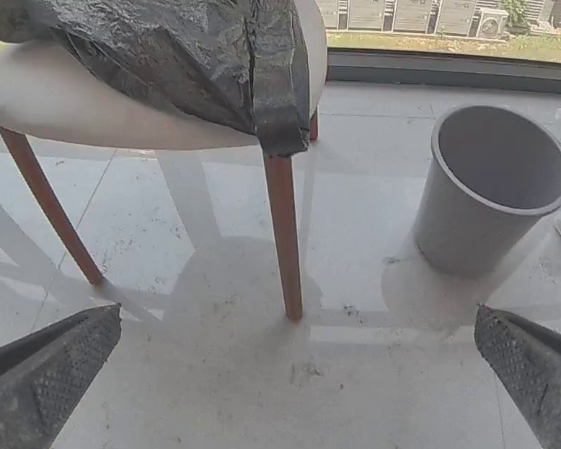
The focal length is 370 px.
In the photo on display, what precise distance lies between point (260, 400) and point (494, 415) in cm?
36.3

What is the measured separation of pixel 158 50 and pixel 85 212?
62.2 centimetres

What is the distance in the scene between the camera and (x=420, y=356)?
0.59 m

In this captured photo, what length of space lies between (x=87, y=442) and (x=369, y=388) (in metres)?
0.45

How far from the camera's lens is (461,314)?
2.047ft

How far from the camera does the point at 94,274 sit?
65.0cm

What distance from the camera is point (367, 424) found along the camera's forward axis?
0.55m

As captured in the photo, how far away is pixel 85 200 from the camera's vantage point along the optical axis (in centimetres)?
78.3

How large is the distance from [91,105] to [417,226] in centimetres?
58.2

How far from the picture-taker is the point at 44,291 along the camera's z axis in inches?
26.16

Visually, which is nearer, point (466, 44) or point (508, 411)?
point (508, 411)

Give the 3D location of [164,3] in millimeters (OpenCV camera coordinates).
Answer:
(-108, -194, 289)

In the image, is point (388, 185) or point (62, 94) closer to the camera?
point (62, 94)

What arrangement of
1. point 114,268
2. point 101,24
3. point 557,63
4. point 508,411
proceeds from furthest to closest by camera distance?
point 557,63, point 114,268, point 508,411, point 101,24

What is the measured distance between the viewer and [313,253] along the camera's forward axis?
0.70 meters

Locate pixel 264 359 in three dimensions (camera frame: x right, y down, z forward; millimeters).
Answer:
(-26, 218, 608)

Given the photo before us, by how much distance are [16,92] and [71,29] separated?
97 millimetres

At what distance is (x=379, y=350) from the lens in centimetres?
60.4

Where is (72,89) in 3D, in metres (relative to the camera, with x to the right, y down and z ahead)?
(-0.191, -0.114, 0.297)

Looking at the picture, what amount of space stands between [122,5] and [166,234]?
0.51 metres

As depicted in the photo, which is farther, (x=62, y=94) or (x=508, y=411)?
(x=508, y=411)

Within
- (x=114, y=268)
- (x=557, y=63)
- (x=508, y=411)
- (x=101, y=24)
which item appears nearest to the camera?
(x=101, y=24)

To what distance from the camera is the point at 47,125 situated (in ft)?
0.98
